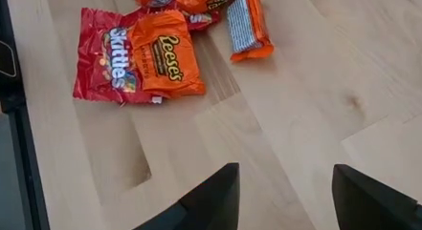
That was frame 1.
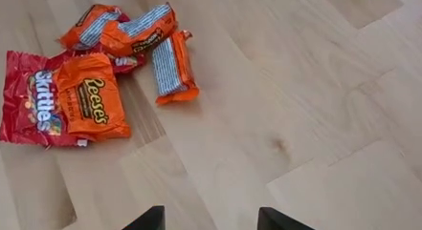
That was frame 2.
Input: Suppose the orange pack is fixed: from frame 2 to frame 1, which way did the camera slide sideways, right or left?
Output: left
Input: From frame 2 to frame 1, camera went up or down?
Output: down
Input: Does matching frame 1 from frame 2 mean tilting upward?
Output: no
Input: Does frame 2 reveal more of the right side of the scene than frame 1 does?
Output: yes
